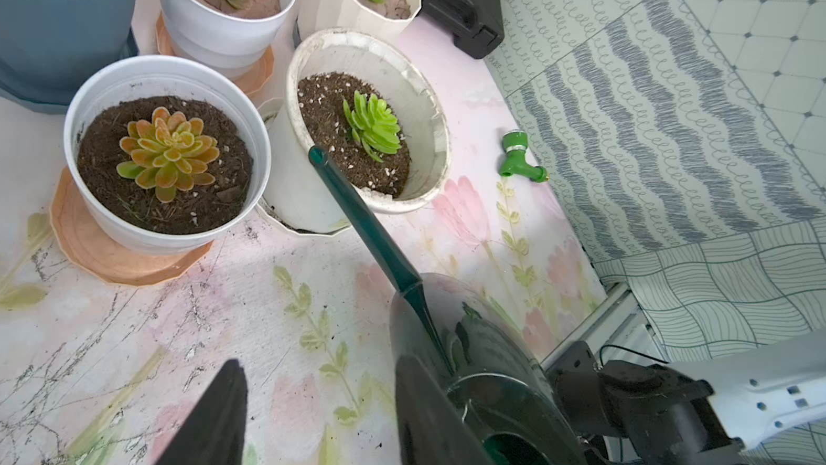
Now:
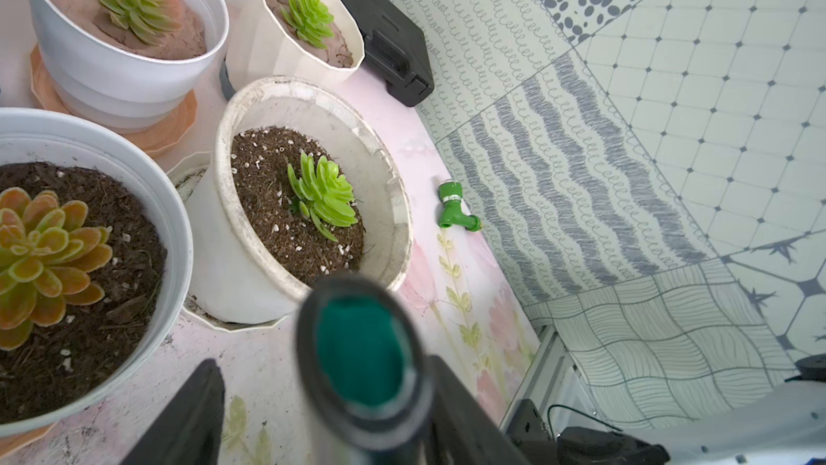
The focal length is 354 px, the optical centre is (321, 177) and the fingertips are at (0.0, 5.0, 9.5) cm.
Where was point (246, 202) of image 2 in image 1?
[310, 128]
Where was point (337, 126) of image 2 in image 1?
[388, 70]
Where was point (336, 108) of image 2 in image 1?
[387, 54]
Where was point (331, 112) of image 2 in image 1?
[382, 58]
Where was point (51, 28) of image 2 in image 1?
[172, 1]
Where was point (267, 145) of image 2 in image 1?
[328, 86]
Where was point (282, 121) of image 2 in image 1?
[341, 67]
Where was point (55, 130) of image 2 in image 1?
[181, 72]
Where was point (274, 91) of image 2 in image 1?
[333, 40]
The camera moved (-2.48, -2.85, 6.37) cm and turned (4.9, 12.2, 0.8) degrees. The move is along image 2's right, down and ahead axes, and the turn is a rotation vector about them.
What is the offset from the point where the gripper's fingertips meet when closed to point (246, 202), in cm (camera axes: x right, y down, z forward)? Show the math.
Same point in image 1: (310, 128)
Lens distortion: small, but non-square pixels can throw off triangulation
Depth ≈ 23.7 cm
Right of the camera = (x - centre x) × depth / focal length = (246 - 321) × 23.7 / 354 = -5.0 cm
Down from the camera = (y - centre y) × depth / focal length = (202 - 177) × 23.7 / 354 = 1.7 cm
From the fingertips = (right, down, depth) - fingertips = (-5.0, 1.7, 23.7) - (0.0, 5.0, 9.5) = (-5.0, -3.3, 14.2) cm
If I closed now, would that point be between the fingertips? no
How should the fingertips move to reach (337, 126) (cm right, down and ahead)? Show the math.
Same point in image 1: (388, 70)
Lens distortion: small
Without the rotation = (388, 70) rotated by (-4.9, -12.2, -0.8) degrees = (310, 103)
Parallax in x = 310 - 337 = -27 px
Pixels from centre = 310 - 321 = -11 px
Depth = (focal length × move right - pixels from centre × move ahead) / parallax = (354 × (-2.48) - (-11) × 6.37) / (-27) = (-877.92 - (-70.07)) / (-27) = -807.85 / (-27) = 29.9 cm
Right of the camera ≈ 1.4 cm
Down from the camera ≈ -4.0 cm
From the fingertips = (right, down, depth) - fingertips = (1.4, -4.0, 29.9) - (0.0, 5.0, 9.5) = (1.4, -9.0, 20.4) cm
If I closed now, would that point be between the fingertips? no
